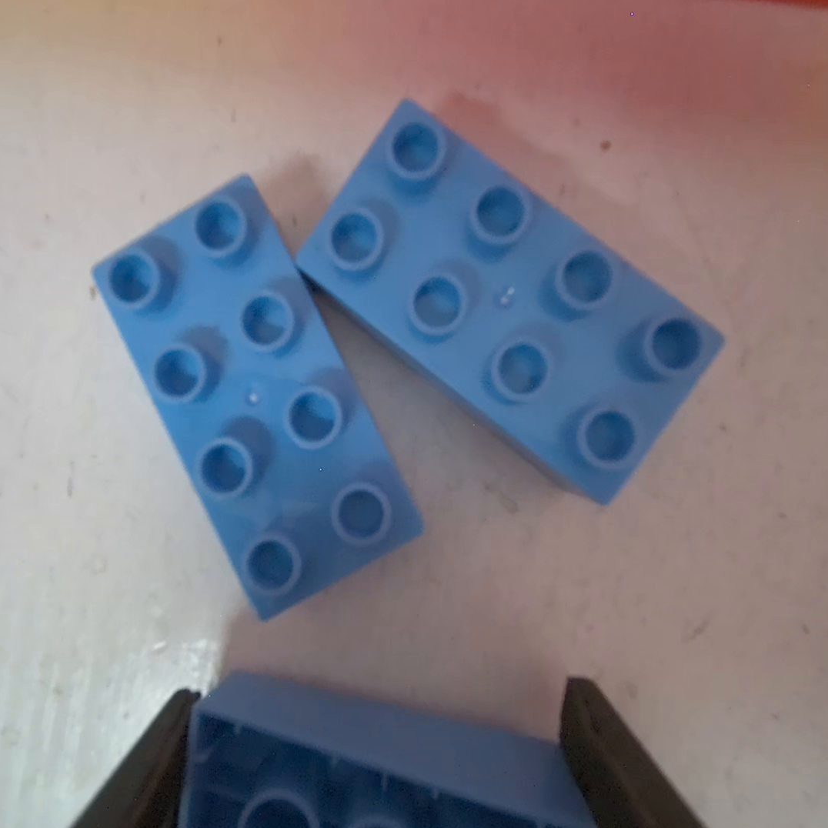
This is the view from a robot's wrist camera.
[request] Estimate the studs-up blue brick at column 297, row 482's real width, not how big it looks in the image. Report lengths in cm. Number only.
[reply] 3.1
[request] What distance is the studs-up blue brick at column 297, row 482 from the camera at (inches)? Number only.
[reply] 3.4
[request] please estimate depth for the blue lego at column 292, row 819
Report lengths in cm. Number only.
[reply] 8.1
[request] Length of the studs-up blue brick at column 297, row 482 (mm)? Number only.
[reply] 63
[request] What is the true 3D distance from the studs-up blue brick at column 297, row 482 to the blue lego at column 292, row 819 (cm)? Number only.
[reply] 4.9
